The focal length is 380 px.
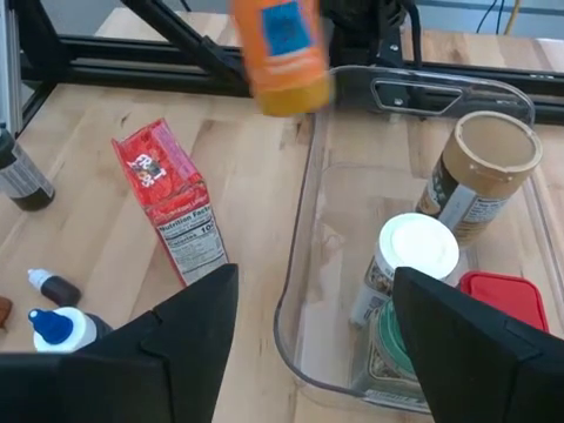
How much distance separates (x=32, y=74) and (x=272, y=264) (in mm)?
384

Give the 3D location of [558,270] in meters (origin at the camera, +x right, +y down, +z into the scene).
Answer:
(0.242, 0.052, 0.326)

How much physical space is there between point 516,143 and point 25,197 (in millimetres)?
409

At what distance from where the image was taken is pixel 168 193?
0.227 meters

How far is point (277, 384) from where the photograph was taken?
0.275 metres

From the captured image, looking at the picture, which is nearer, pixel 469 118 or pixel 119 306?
pixel 469 118

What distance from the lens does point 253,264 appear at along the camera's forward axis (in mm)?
332

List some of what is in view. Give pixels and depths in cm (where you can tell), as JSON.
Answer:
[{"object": "brown-lidded jar", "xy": [489, 159], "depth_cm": 25.7}, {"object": "clear tub", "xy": [297, 270]}, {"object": "white-lidded jar", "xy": [418, 249], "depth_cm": 21.2}, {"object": "orange jar", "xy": [282, 53], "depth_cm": 19.6}]

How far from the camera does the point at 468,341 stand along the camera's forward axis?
0.069m

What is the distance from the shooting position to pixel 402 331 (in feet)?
0.322

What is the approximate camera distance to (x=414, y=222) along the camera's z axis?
222 mm

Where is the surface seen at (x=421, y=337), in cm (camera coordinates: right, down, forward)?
(3.2, 2.9, 8.8)

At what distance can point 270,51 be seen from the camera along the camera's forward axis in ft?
0.644

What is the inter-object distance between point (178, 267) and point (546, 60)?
1.779 ft

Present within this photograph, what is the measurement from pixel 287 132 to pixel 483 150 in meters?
0.219

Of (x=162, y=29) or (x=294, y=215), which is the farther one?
(x=162, y=29)

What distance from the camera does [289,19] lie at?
0.192 meters

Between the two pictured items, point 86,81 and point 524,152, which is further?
point 86,81
